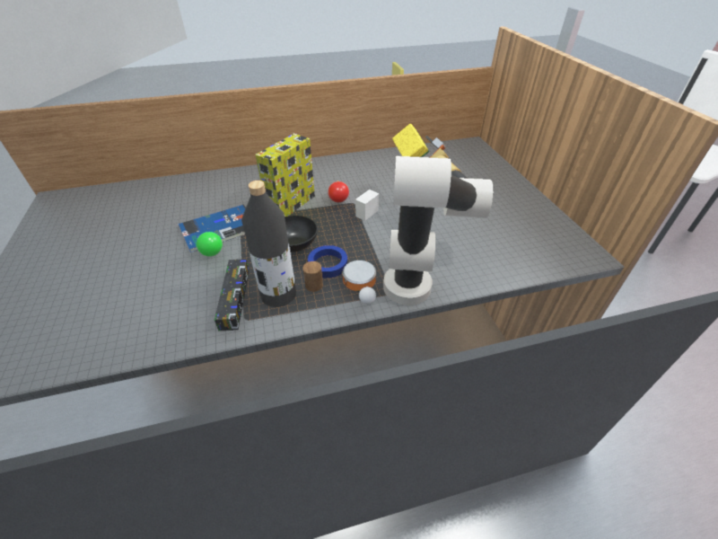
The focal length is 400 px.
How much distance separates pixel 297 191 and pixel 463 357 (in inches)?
29.56

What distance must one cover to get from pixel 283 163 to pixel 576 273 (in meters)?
0.848

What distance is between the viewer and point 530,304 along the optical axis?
1.499m

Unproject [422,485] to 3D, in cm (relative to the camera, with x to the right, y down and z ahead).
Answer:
(17.8, 60.9, 111.7)

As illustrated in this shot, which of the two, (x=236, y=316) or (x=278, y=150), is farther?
(x=278, y=150)

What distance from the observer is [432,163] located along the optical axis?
71.1 centimetres

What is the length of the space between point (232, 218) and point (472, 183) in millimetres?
707

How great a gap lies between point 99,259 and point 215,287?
364mm

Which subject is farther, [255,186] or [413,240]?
[413,240]

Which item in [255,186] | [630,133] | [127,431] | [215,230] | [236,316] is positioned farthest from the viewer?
[215,230]

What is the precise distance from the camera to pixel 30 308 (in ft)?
3.134

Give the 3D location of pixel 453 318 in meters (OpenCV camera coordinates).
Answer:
(0.432, 0.223, 1.807)

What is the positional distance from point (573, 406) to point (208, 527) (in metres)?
0.928

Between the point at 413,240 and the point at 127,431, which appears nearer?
the point at 127,431

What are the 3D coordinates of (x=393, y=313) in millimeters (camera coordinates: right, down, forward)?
(82, 105, 941)

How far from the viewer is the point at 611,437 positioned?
4.621 feet

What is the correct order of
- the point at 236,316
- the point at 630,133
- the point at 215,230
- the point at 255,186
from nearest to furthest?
the point at 255,186 → the point at 236,316 → the point at 630,133 → the point at 215,230

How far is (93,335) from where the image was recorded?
0.896 meters

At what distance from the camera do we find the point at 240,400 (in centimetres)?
151.5

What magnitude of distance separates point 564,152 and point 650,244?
1.419m

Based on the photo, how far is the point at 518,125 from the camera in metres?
1.383

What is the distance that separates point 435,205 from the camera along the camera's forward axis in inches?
28.98

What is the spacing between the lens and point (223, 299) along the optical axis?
0.919 meters
